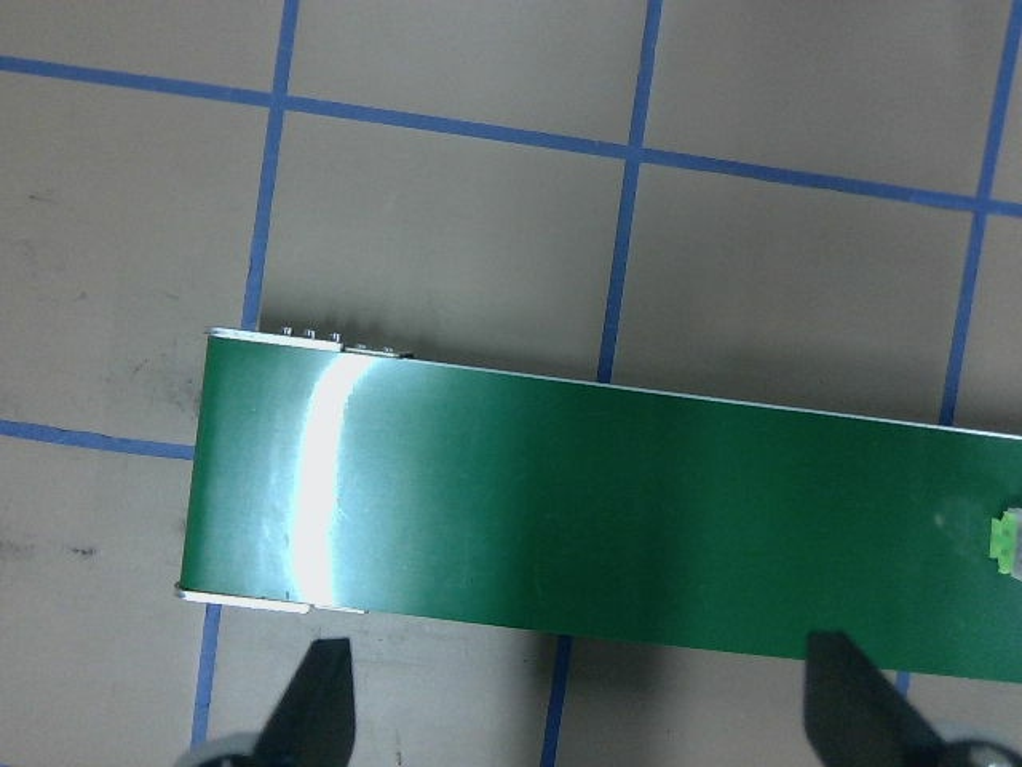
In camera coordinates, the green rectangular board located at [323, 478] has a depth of 43.5 cm.
